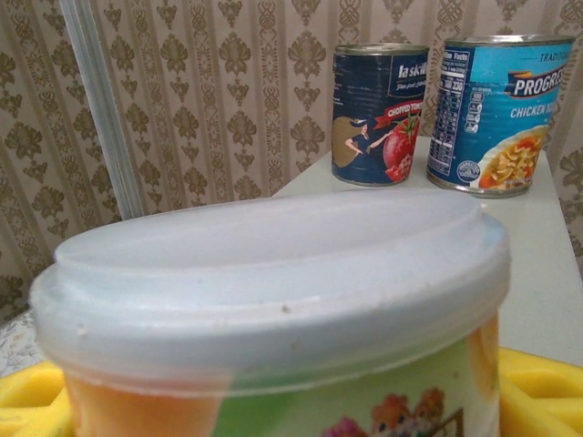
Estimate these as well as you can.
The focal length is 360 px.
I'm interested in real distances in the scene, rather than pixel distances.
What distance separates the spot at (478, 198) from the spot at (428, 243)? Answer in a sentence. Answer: The distance separating the spot at (478, 198) and the spot at (428, 243) is roughly 25.3 cm.
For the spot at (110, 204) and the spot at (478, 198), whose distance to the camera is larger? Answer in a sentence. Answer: When the spot at (110, 204) and the spot at (478, 198) are compared by camera distance, the farther is the spot at (110, 204).
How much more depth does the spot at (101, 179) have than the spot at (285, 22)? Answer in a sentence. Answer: The distance from the camera to the spot at (101, 179) exceeds that to the spot at (285, 22) by 28.8 cm.
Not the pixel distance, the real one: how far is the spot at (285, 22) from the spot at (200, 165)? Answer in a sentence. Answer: The estimated distance from the spot at (200, 165) to the spot at (285, 22) is 35.5 cm.
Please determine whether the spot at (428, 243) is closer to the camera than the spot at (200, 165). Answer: yes
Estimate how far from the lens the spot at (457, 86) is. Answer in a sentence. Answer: From where the picture was taken, the spot at (457, 86) is about 25.9 cm away.
